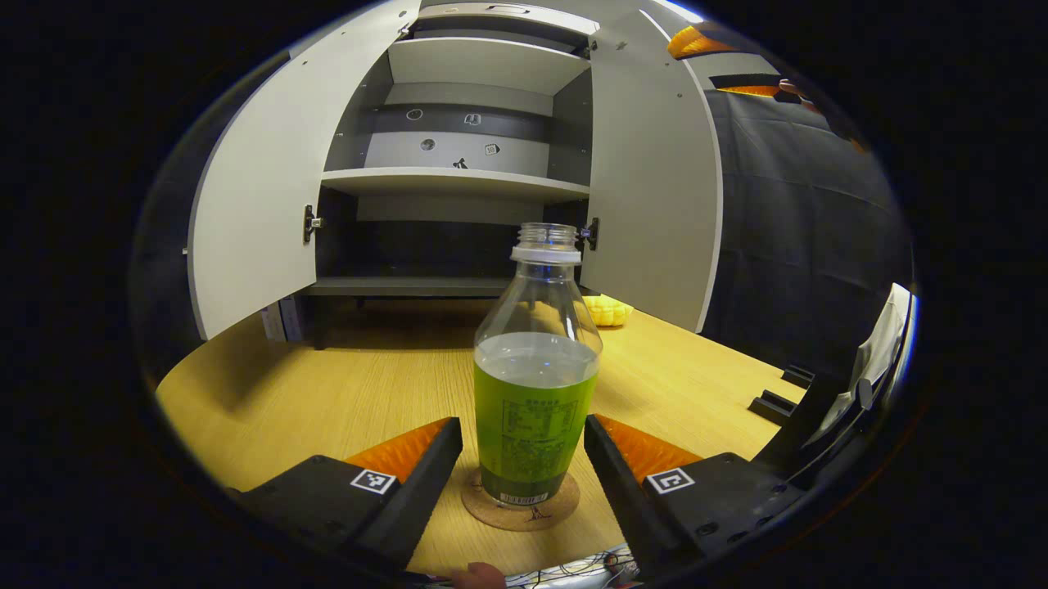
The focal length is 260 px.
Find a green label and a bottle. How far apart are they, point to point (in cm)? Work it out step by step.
Green label: pixel (529, 418), depth ≈ 10.9 cm
Bottle: pixel (536, 344), depth ≈ 11.2 cm
Gap in the image plane ≈ 4.0 cm
Depth gap = 11.2 - 10.9 = 0.3 cm
Total distance = sqrt(gap in the image plane^2 + depth gap^2) = sqrt(4.0^2 + 0.3^2) = 4.0 cm
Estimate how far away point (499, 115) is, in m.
0.557
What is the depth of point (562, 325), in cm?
11.5
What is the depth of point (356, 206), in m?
0.484
